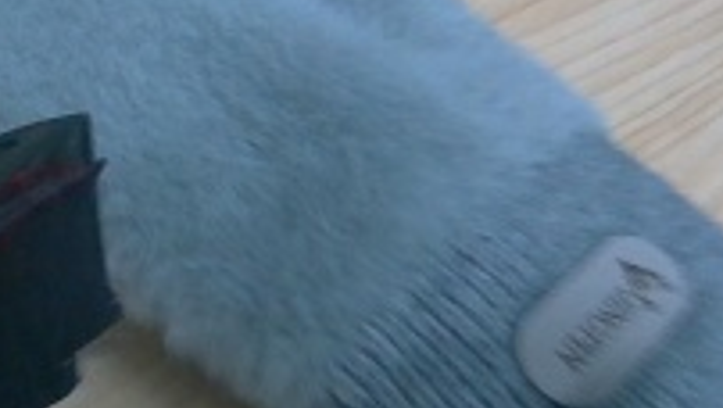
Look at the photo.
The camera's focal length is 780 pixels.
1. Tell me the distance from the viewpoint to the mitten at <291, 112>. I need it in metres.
It's about 0.137m away.
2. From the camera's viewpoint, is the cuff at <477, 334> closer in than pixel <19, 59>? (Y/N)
Y
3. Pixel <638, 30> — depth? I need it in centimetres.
It's about 25.7cm away.
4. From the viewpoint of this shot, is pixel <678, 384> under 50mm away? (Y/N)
N
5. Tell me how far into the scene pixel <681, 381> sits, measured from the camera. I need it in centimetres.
11.8cm.
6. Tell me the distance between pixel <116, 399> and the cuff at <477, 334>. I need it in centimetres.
8.3cm or so.
